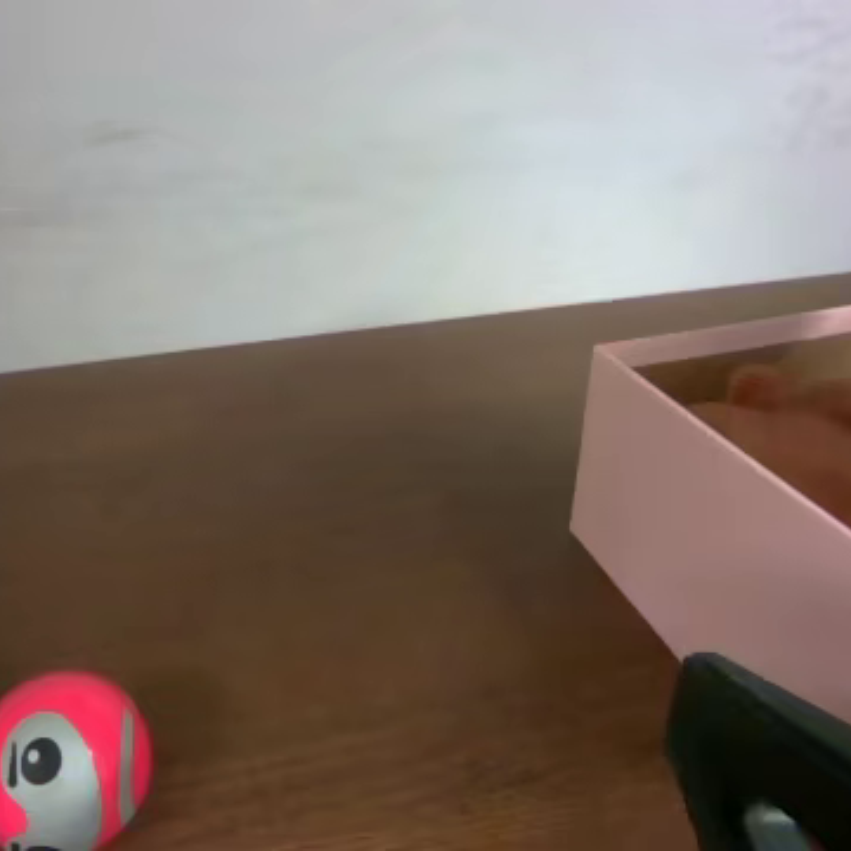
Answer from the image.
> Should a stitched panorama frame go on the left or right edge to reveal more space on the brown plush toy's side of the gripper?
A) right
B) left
A
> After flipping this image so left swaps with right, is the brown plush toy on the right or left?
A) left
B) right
A
